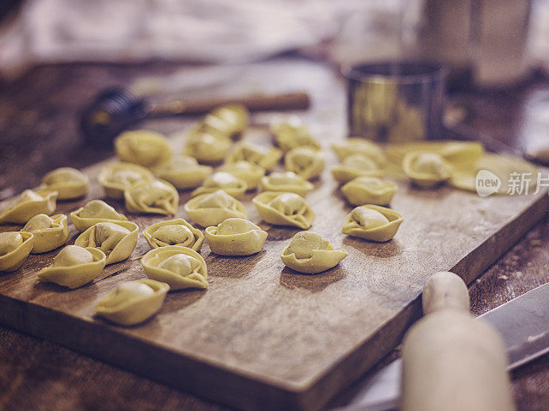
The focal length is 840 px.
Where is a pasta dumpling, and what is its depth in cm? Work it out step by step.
Position in the image: (132, 302)
Edge pixels: (97, 314), (168, 289)
Span in pixels = sqrt((168 - 97)**2 + (314 - 289)**2) = 75 px
Physical span ~ 4.4 cm
Depth = focal length * physical span / span in pixels = 840 * 4.4 / 75 = 49.3 cm
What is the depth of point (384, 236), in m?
0.57
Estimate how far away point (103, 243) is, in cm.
55.5
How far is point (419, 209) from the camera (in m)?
0.64
